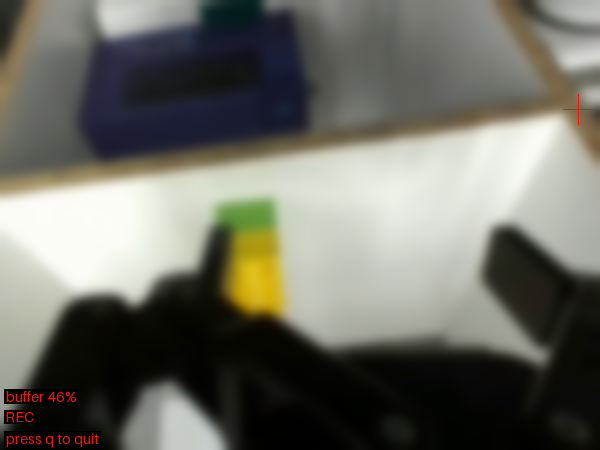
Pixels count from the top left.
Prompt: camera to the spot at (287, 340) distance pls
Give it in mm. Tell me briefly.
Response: 88 mm or so.

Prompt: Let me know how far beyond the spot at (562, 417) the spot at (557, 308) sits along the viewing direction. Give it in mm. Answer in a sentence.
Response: I'd say 53 mm.

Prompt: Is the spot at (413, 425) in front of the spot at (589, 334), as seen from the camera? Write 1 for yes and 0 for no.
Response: 1

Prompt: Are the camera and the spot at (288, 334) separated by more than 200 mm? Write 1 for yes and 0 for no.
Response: 0

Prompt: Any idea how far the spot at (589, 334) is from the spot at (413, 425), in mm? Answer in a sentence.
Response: The distance is about 44 mm.

